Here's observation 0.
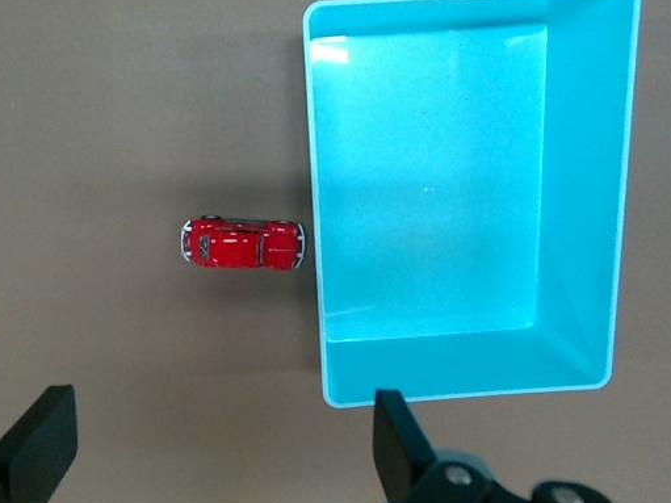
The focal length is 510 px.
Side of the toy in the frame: left.
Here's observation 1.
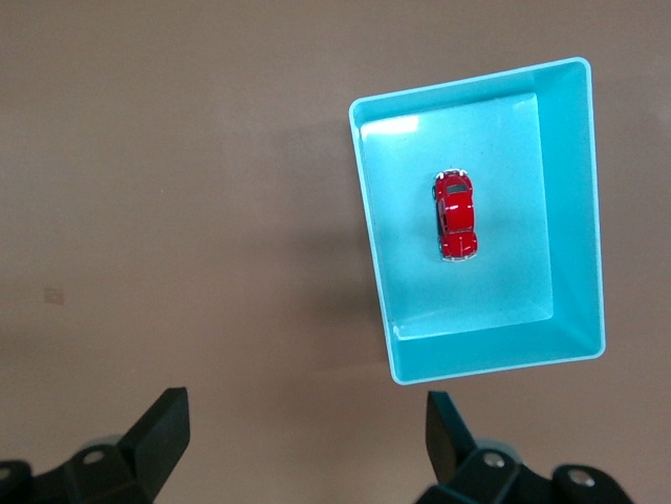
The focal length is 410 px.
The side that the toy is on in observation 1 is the right.
